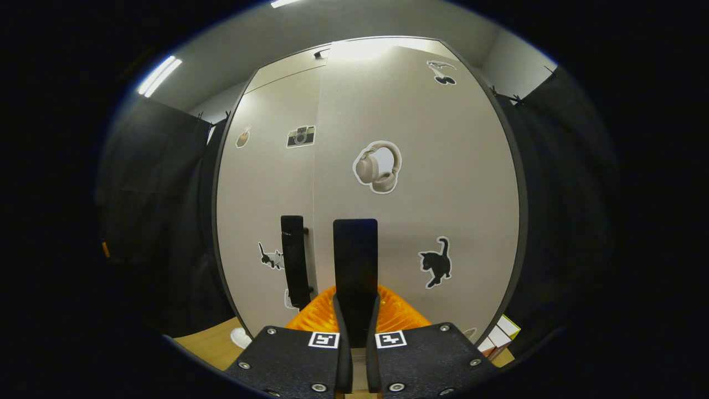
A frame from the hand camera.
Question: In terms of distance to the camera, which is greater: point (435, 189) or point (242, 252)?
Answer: point (242, 252)

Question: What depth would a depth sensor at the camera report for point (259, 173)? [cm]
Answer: 24.8

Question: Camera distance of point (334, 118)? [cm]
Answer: 21.1

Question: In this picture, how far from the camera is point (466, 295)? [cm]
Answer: 15.4

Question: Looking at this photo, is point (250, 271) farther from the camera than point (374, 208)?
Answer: yes

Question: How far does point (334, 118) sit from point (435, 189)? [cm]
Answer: 16.3

